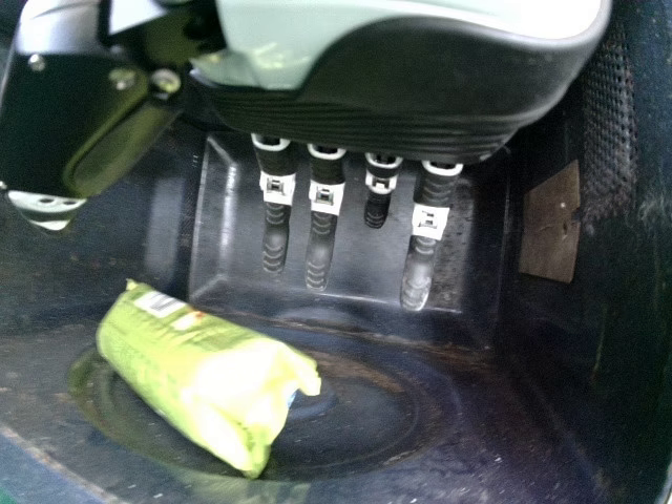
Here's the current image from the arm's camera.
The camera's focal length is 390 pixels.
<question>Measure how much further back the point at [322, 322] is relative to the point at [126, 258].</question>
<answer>About 6.4 cm.</answer>
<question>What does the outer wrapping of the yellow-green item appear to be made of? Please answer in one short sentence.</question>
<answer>The wrapping appears to be made of thin, flexible plastic film.</answer>
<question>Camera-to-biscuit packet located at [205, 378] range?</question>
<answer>13.2 cm.</answer>
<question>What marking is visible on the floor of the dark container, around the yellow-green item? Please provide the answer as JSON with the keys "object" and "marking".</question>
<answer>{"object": "container floor", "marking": "large oval outline"}</answer>
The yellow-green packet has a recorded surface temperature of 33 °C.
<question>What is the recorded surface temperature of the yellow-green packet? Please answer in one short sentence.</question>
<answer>The recorded surface temperature of the packet is 33 °C.</answer>
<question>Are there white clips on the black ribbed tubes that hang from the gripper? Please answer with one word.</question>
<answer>Yes</answer>
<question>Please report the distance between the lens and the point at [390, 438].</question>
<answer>The camera is 16.1 cm from the point at [390, 438].</answer>
